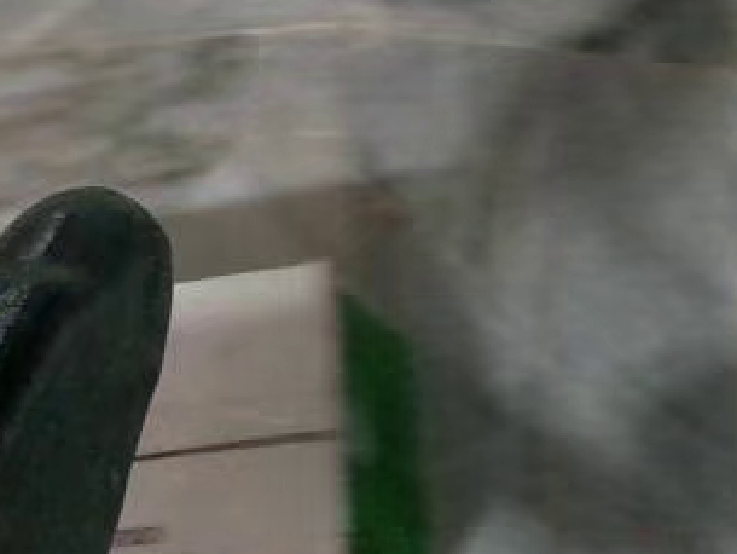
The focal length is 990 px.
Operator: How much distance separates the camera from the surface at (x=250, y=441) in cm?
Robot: ~56.5 cm
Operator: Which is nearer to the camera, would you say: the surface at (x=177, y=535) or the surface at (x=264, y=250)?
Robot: the surface at (x=177, y=535)
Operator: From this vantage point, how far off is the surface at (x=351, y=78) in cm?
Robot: ~80.3 cm
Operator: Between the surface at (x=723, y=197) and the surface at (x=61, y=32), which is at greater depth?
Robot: the surface at (x=61, y=32)
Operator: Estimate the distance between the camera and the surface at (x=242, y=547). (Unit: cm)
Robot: ~55.4 cm
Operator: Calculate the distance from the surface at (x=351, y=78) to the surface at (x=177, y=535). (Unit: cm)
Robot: ~39.6 cm
